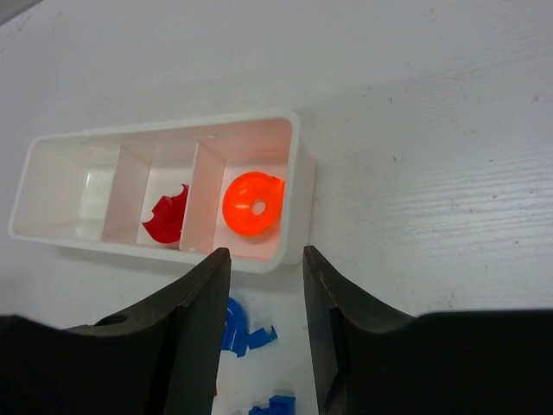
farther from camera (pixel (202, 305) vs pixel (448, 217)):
pixel (448, 217)
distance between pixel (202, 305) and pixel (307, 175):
14.6 centimeters
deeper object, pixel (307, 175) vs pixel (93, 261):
pixel (93, 261)
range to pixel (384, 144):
23.7 centimeters
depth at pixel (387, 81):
24.6 centimeters
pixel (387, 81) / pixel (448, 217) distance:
10.7 centimeters
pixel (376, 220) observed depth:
22.9 centimeters
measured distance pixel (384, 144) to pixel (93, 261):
29.5 centimeters
